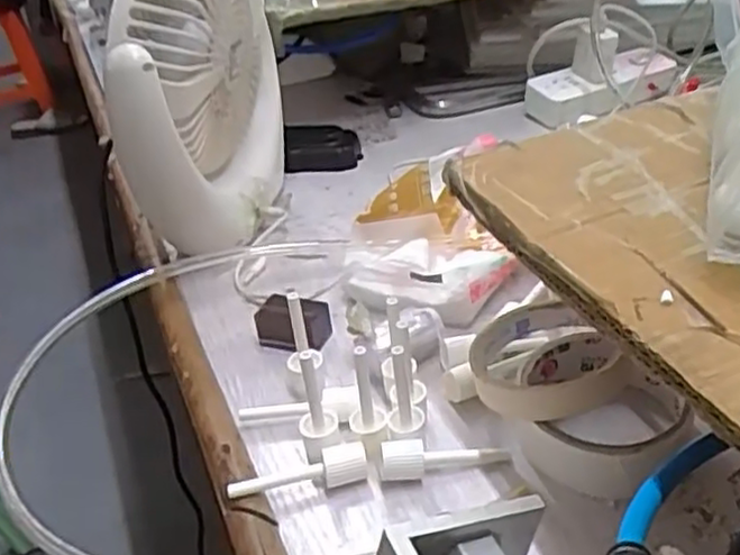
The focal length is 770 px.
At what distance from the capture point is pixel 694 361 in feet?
0.74

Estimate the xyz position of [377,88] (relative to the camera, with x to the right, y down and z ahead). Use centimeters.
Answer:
(0.9, -20.4, 82.3)

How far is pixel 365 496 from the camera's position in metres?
0.38

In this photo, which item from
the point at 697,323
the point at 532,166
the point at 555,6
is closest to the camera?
the point at 697,323

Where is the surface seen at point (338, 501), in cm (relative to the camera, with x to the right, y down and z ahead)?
(-1.4, 10.7, 37.8)

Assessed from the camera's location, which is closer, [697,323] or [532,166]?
[697,323]

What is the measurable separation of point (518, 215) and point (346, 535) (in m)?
0.17

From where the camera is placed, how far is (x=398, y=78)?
0.85m

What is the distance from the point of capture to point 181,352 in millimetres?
463

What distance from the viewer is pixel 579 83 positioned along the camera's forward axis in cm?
69.1

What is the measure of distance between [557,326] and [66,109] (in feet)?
8.67

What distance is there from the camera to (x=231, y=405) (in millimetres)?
433

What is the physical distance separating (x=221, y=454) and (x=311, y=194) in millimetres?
295

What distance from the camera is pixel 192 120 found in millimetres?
502

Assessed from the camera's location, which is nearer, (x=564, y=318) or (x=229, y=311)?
(x=564, y=318)

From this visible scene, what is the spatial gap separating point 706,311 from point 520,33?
658mm

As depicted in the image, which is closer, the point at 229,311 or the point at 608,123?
the point at 608,123

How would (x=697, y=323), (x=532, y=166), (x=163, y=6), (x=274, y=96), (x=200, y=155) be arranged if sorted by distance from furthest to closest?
(x=274, y=96), (x=200, y=155), (x=163, y=6), (x=532, y=166), (x=697, y=323)

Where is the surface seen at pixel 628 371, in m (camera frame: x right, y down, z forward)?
(0.121, 0.044, 0.350)

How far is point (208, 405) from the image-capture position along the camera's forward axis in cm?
42.9

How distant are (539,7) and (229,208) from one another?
43.4 centimetres

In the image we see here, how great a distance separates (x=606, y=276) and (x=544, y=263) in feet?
0.08

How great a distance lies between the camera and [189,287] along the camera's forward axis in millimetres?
538
